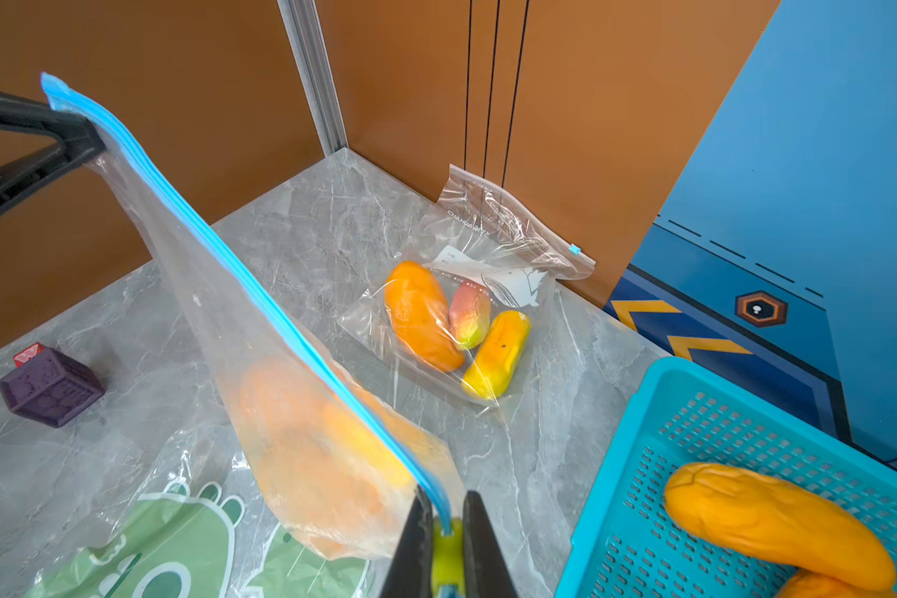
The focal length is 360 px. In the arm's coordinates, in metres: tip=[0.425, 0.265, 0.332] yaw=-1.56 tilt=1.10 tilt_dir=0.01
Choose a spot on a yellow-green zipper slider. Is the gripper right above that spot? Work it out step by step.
Yellow-green zipper slider: at (446, 552)
Going straight down, the gripper lands at: (449, 570)
Offset right in the image ≈ -0.001 m
Offset up in the image ≈ -0.010 m, after correcting for the viewing angle (in raw pixels, the point is above the landing spot)
Image right, in the arm's axes = (cos(yaw), sin(yaw)) = (cos(-1.56), sin(-1.56)) = (0.011, -1.000)
Image up, in the arm's axes = (-sin(yaw), cos(yaw)) = (1.000, 0.011)
Move = offset right × image right + offset up × image up = -0.001 × (0.011, -1.000) + (-0.010) × (1.000, 0.011) = (-0.010, 0.001) m
New position = tip + move = (0.425, 0.265) + (-0.010, 0.001) = (0.415, 0.266) m
Length of the move = √((-0.010)² + 0.001²) = 0.010 m
Lined up (within 0.02 m)? 0.010 < 0.02, so yes
